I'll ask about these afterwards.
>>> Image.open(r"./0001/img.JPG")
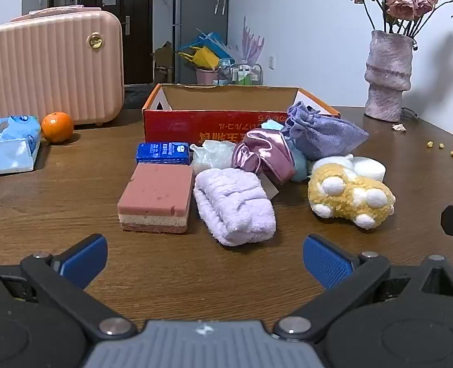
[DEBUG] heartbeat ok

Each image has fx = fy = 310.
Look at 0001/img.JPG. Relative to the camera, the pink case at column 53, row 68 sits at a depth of 48.5 centimeters.
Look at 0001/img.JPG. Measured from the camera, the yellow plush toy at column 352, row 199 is 31.0 centimeters away.
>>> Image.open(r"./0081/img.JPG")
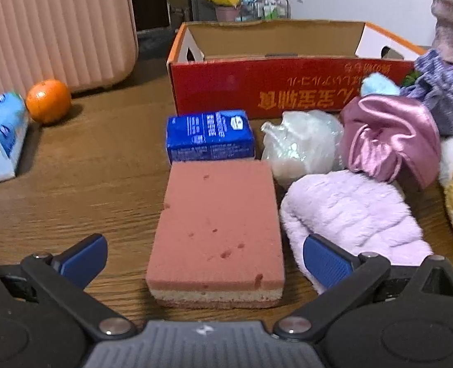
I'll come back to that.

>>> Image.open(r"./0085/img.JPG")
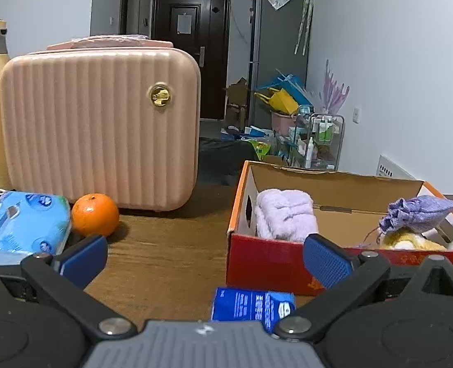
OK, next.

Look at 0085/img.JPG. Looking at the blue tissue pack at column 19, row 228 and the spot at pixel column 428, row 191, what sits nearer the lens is the blue tissue pack at column 19, row 228.
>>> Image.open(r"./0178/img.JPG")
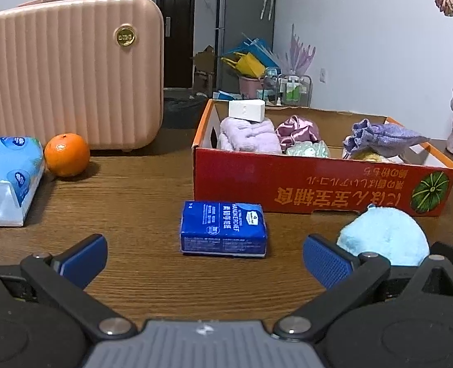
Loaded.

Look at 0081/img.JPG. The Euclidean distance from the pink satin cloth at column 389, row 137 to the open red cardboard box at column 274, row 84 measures 15.3 centimeters.
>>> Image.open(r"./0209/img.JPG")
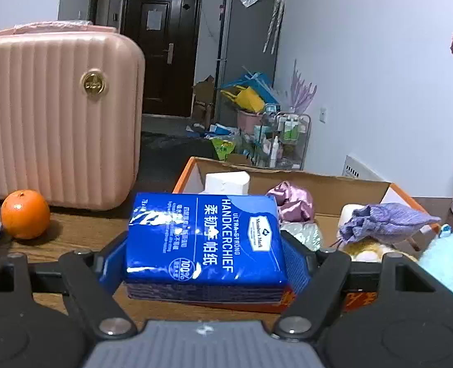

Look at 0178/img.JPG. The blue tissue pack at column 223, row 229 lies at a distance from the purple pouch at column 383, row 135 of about 22.3 centimeters.
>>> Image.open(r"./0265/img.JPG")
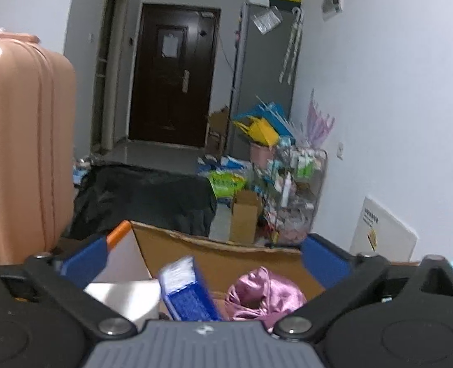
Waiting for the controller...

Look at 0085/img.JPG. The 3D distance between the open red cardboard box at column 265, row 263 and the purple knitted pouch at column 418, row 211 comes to 18.5 centimeters.
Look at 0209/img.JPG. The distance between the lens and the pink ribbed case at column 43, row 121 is 31.5 centimeters.
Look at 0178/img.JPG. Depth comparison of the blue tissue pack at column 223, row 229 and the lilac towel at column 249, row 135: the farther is the lilac towel.
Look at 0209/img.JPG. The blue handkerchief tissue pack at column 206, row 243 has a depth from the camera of 13.1 centimeters.
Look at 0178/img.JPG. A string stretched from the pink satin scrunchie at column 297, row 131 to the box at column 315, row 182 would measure 13.1 centimeters.
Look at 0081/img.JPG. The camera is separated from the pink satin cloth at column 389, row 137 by 16.8 centimeters.
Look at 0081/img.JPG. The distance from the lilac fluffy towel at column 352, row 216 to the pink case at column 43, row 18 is 41.9 centimeters.
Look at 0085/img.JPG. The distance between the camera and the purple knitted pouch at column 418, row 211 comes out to 30.1 centimeters.
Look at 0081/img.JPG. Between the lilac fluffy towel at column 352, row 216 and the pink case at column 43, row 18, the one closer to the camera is the lilac fluffy towel.
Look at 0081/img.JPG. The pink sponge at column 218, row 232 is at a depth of 16.5 centimeters.
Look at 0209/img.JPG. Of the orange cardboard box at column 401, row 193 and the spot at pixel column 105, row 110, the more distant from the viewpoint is the orange cardboard box at column 401, row 193.
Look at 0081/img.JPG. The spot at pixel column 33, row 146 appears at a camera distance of 30.6 centimeters.
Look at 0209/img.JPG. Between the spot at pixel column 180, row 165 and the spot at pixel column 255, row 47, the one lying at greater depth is the spot at pixel column 255, row 47.
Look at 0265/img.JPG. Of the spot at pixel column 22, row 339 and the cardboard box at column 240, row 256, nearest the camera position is the spot at pixel column 22, row 339.
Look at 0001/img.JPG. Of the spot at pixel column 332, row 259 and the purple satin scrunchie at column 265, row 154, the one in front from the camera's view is the spot at pixel column 332, row 259.
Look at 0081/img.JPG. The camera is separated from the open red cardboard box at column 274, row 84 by 29.3 centimeters.
